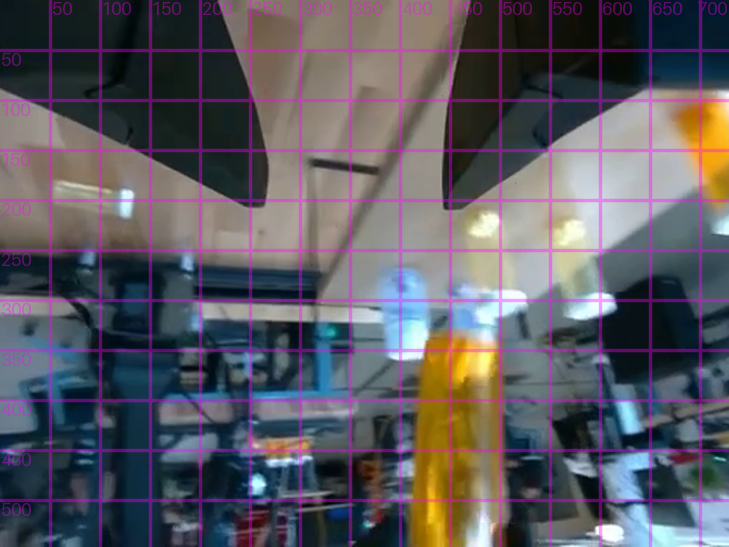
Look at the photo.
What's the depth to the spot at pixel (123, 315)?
Looking through the camera, the spot at pixel (123, 315) is about 23.5in away.
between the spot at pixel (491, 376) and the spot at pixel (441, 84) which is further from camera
Of the two, the spot at pixel (491, 376) and the spot at pixel (441, 84), the farther is the spot at pixel (441, 84).
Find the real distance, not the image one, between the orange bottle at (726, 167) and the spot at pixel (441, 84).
The segment joining the orange bottle at (726, 167) and the spot at pixel (441, 84) has a length of 5.5in.
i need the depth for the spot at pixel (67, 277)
The spot at pixel (67, 277) appears at a camera distance of 23.4in.
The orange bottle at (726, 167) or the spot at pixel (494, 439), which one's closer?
Of the spot at pixel (494, 439) and the orange bottle at (726, 167), the shallower in depth is the spot at pixel (494, 439).
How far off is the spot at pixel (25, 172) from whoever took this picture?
The spot at pixel (25, 172) has a depth from the camera of 18.0in.
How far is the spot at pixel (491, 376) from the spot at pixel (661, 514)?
The distance from the spot at pixel (491, 376) to the spot at pixel (661, 514) is 174.3in.
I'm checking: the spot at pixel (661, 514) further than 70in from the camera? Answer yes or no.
yes
